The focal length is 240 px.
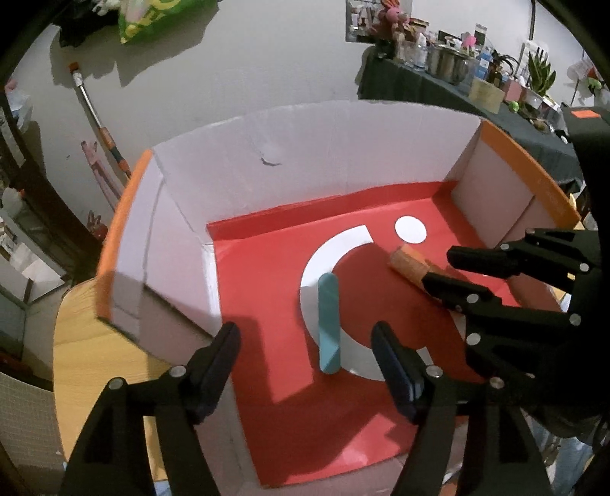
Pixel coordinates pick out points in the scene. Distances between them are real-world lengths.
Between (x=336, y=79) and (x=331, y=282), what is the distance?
962 mm

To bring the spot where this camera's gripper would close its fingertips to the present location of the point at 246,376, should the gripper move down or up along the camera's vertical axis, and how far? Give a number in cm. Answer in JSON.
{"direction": "down", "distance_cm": 4.2}

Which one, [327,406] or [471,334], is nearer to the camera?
[471,334]

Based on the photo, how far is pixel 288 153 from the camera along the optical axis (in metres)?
0.150

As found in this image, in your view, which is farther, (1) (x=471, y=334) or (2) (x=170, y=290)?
(2) (x=170, y=290)

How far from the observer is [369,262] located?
0.187 metres

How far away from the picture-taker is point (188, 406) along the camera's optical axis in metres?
0.059

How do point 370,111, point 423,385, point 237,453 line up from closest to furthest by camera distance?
point 423,385 → point 237,453 → point 370,111

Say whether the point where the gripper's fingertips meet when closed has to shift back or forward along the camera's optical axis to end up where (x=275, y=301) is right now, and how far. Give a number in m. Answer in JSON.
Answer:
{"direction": "forward", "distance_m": 0.042}

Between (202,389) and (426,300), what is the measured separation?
16.5cm

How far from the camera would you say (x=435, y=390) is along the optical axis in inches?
2.40

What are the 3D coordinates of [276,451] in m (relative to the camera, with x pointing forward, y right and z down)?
(0.114, -0.019, 0.120)

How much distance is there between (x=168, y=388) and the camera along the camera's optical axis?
0.063m

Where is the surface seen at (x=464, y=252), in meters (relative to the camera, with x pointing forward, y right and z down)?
(0.136, 0.111, -0.008)

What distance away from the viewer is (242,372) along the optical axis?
0.479 feet

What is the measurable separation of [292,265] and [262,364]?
0.081m

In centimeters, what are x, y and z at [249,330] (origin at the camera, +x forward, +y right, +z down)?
(16.2, -4.0, 4.8)

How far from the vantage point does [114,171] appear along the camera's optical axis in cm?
70.3

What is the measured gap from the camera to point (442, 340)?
14.6 cm

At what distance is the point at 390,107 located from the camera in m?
0.133

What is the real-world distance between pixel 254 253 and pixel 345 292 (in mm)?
82

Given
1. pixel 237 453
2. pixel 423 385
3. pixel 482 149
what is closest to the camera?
pixel 423 385

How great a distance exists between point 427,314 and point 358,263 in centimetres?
7.0

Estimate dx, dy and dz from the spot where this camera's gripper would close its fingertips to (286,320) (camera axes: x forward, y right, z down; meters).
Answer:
(0.034, -0.013, 0.005)

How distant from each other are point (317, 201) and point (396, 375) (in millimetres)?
150

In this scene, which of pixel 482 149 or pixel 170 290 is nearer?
pixel 170 290

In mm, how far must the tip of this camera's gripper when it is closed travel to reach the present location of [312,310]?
35
